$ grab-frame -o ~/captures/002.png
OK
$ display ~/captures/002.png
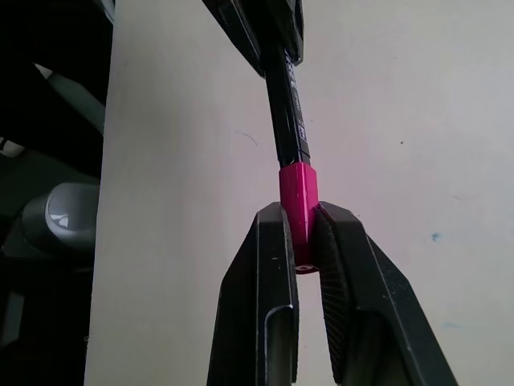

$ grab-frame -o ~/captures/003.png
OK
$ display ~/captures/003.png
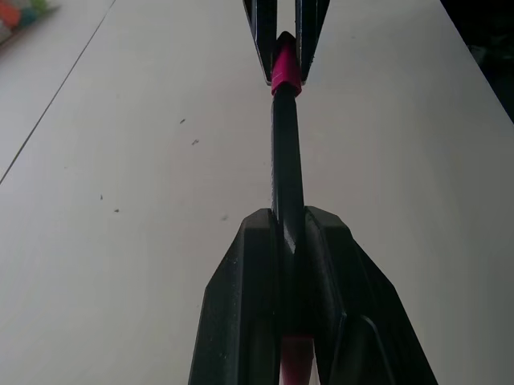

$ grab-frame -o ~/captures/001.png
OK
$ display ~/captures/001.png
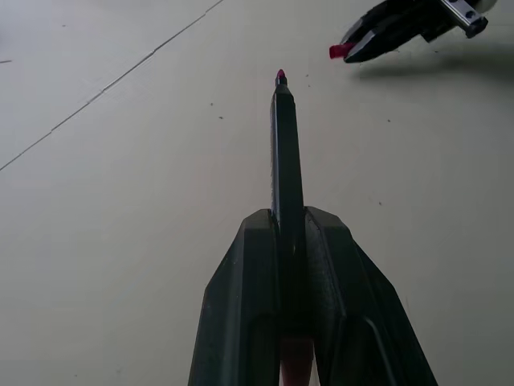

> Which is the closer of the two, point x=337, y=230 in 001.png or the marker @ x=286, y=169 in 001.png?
The nearer to the camera, of point x=337, y=230 in 001.png and the marker @ x=286, y=169 in 001.png, is point x=337, y=230 in 001.png.
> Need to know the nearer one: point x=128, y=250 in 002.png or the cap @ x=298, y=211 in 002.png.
In the comparison between point x=128, y=250 in 002.png and the cap @ x=298, y=211 in 002.png, the closer to the camera is the cap @ x=298, y=211 in 002.png.
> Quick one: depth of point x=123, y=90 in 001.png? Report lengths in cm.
Point x=123, y=90 in 001.png is at a depth of 25.7 cm.
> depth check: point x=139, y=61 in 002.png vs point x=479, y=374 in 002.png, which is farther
For point x=139, y=61 in 002.png versus point x=479, y=374 in 002.png, the deeper object is point x=139, y=61 in 002.png.
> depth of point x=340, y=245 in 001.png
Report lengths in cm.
Along the camera's viewing axis, point x=340, y=245 in 001.png is 6.9 cm out.
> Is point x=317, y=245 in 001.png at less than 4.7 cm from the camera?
nope
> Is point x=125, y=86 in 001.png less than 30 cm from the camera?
yep
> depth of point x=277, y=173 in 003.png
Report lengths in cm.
The camera sees point x=277, y=173 in 003.png at a depth of 9.5 cm.
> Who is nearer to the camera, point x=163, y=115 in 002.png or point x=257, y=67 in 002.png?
Of the two, point x=163, y=115 in 002.png and point x=257, y=67 in 002.png, the one nearest the camera is point x=257, y=67 in 002.png.
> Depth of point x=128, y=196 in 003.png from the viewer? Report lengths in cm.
From where the picture was taken, point x=128, y=196 in 003.png is about 20.6 cm away.
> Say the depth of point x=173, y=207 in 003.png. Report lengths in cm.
Seen from the camera, point x=173, y=207 in 003.png lies at a depth of 19.5 cm.
